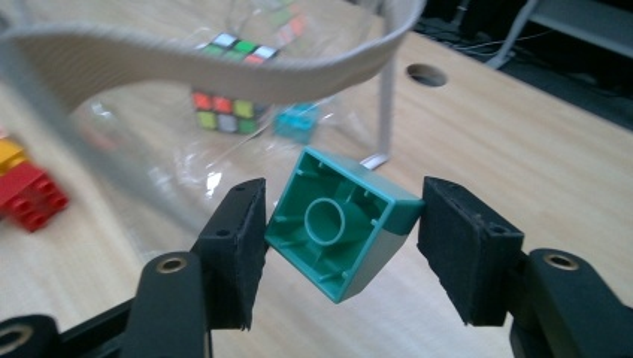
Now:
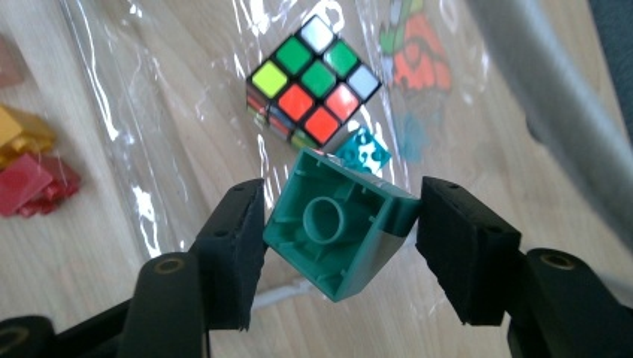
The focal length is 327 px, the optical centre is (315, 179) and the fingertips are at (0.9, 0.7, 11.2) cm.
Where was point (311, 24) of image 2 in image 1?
[219, 38]
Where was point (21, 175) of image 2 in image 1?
[16, 174]
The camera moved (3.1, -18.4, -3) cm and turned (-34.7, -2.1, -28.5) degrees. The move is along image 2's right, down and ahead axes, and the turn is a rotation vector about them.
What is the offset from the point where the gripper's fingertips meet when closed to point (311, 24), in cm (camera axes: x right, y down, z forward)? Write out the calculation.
Match in image 1: (219, 38)
Lens distortion: small
Corrected for the turn = (219, 38) rotated by (34.7, 2.1, 28.5) degrees = (377, -398)
Shift in y = -398 - 24 = -422 px
Pixels from centre = -398 - 179 = -577 px
Depth = (focal length * move down - pixels from centre * move ahead) / shift = (327 * (-18.4) - (-577) * (-3)) / (-422) = (-6016.8 - 1731) / (-422) = -7747.8 / (-422) = 18.4 cm
Right of the camera = (x - centre x) * depth / focal length = (311 - 315) * 18.4 / 327 = -0.2 cm
Down from the camera = (y - centre y) * depth / focal length = (24 - 179) * 18.4 / 327 = -8.7 cm
From the fingertips = (right, down, depth) - fingertips = (-0.2, -8.7, 18.4) - (0.9, 0.7, 11.2) = (-1.1, -9.4, 7.2) cm
Between the fingers? no
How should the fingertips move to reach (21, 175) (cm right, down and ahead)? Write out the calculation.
Match in image 1: (16, 174)
Lens distortion: small
Corrected for the turn = (16, 174) rotated by (34.7, 2.1, 28.5) degrees = (30, -262)
Shift in y = -262 - 175 = -437 px
Pixels from centre = -262 - 179 = -441 px
Depth = (focal length * move down - pixels from centre * move ahead) / shift = (327 * (-18.4) - (-441) * (-3)) / (-437) = (-6016.8 - 1323) / (-437) = -7339.8 / (-437) = 16.8 cm
Right of the camera: about -15.3 cm
Down from the camera: about -0.2 cm
From the fingertips = (right, down, depth) - fingertips = (-15.3, -0.2, 16.8) - (0.9, 0.7, 11.2) = (-16.2, -0.9, 5.6) cm
Between the fingers? no
